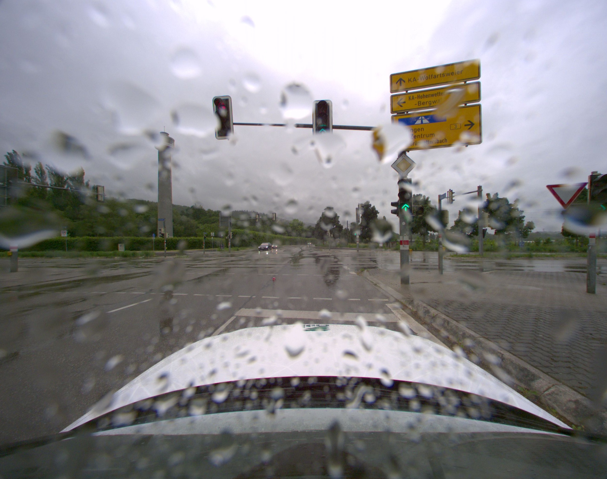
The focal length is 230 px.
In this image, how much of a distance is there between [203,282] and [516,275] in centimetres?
1227

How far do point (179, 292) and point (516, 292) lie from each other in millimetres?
9635

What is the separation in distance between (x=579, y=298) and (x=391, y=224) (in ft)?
16.1

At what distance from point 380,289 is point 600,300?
16.9 feet

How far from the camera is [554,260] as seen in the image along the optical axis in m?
15.6

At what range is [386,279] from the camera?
8.55 metres

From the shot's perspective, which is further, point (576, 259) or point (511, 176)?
point (576, 259)

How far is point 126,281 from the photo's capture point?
30.2ft

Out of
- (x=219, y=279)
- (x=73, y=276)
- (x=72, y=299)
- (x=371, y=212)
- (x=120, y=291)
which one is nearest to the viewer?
(x=72, y=299)

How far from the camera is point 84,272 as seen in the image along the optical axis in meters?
12.9

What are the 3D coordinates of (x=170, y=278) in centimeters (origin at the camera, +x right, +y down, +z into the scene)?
(-571, 167, 946)

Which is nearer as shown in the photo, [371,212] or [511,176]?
[511,176]

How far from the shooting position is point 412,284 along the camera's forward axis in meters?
7.32

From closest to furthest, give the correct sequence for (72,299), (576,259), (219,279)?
1. (72,299)
2. (219,279)
3. (576,259)

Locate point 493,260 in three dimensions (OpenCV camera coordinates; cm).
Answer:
(1387, 168, 1697)

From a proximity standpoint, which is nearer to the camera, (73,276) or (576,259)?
(73,276)

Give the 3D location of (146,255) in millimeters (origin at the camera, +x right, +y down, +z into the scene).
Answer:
(-18507, 2030, 26151)

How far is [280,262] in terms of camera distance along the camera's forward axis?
16.3m

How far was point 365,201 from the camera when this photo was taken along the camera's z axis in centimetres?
4544

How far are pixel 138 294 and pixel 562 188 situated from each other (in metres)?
12.8

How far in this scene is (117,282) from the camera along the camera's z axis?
871cm

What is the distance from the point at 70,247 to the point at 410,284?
55.4 metres

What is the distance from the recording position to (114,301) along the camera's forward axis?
5.98 metres
